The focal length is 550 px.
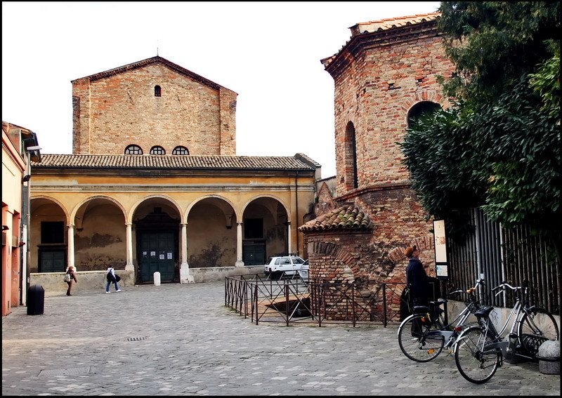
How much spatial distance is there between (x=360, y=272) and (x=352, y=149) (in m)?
3.67

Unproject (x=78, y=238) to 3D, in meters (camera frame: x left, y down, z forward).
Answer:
(11.00, 2.14, 29.84)

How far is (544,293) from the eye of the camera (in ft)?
25.9

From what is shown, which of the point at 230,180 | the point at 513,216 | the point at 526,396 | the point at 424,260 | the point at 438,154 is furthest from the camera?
the point at 230,180

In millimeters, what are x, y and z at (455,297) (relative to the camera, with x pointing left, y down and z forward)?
(-3385, 1907, 10664)

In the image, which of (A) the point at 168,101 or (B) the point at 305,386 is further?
(A) the point at 168,101

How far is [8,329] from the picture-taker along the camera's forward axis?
42.4ft

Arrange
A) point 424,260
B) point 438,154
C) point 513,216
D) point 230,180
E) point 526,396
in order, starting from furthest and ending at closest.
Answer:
point 230,180 > point 424,260 > point 438,154 > point 513,216 > point 526,396

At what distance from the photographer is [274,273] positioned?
27.6 metres

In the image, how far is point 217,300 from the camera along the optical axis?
1872 centimetres

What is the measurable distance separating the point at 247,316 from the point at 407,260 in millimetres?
4251

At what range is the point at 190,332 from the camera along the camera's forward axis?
1178cm

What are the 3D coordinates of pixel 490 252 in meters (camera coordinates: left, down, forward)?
(-3.59, 0.91, 9.41)

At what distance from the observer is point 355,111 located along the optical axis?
13922 mm

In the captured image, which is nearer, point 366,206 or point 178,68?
point 366,206

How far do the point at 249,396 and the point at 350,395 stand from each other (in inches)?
44.1

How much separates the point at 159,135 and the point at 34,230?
361 inches

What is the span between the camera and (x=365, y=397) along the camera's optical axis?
6.00m

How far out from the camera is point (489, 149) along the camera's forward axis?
7.74 metres

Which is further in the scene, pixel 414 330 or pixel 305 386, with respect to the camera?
pixel 414 330

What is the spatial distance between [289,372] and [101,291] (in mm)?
19165

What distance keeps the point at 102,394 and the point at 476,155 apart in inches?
243

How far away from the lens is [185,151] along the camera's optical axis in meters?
34.5
